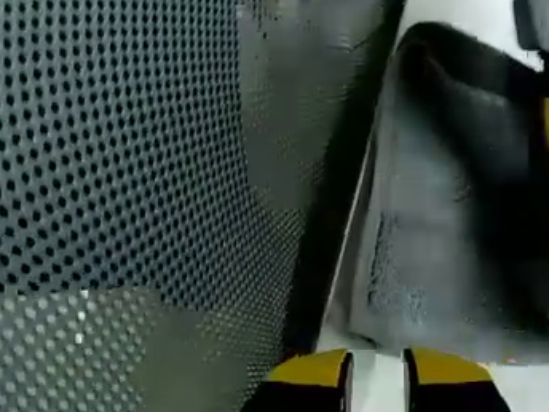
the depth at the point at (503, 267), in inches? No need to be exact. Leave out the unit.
5
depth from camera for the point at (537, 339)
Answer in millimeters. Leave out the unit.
112
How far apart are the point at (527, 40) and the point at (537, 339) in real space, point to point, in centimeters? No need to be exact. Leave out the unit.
13
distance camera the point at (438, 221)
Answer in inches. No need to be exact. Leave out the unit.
5
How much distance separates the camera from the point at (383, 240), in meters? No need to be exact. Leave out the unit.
0.14
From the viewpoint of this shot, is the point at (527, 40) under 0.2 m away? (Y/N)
Y
